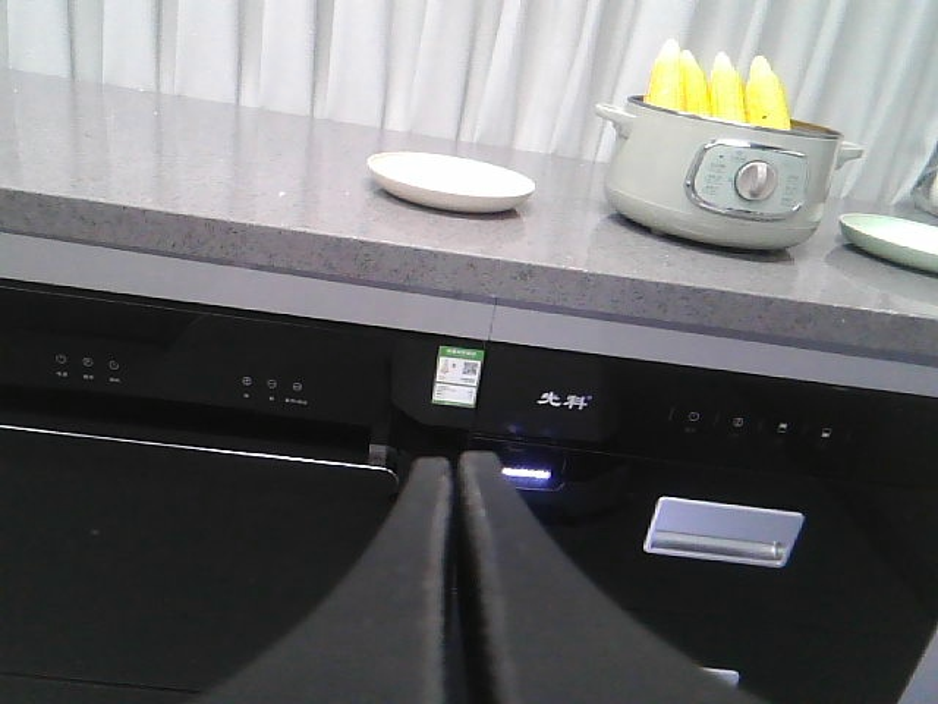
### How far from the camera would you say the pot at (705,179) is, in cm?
74.4 cm

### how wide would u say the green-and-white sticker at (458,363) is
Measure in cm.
4.2 cm

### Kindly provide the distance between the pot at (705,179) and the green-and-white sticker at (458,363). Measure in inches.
12.4 in

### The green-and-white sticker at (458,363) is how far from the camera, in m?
0.714 m

